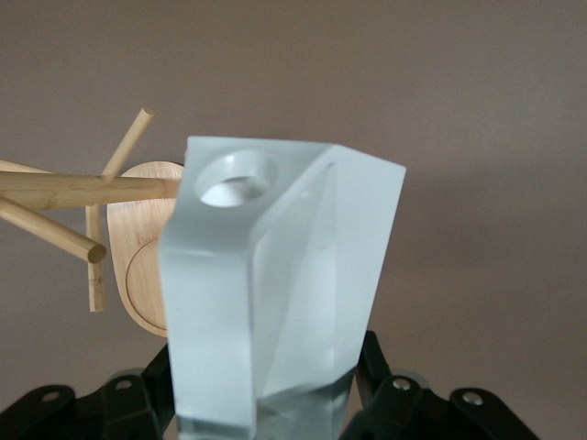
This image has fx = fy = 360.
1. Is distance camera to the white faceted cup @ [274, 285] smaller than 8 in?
Yes
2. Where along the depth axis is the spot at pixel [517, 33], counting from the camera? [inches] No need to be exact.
Roughly 16 in.
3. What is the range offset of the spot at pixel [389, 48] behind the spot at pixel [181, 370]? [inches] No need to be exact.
Looks like 12 in.
